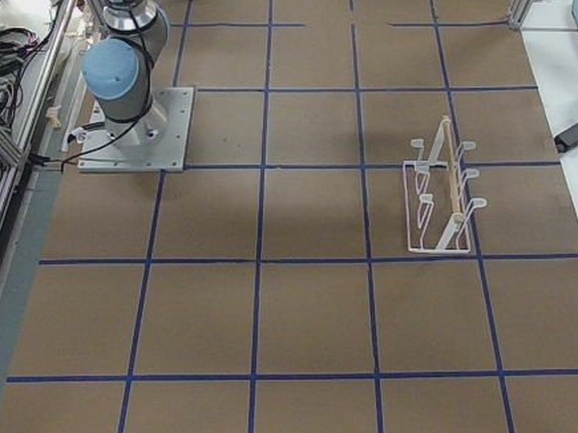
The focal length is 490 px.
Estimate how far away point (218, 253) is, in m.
1.075
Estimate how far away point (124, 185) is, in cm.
115.8
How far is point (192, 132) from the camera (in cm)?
123.1
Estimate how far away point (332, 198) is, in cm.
114.1
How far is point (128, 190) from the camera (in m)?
1.154
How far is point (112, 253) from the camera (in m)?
1.073
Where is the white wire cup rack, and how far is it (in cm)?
(437, 213), 111.7 cm
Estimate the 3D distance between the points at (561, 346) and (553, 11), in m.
1.092
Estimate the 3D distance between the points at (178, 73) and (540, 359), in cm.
109.9
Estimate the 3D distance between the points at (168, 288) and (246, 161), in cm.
35.1
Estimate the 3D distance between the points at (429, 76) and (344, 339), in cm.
73.9
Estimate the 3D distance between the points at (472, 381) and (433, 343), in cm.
9.7
